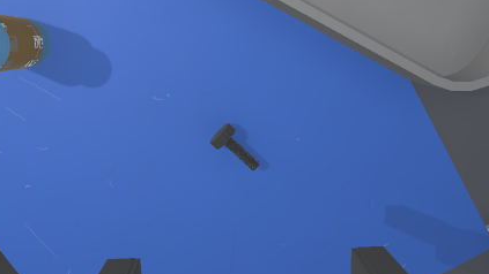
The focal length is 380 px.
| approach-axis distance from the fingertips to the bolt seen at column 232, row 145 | 20 centimeters |
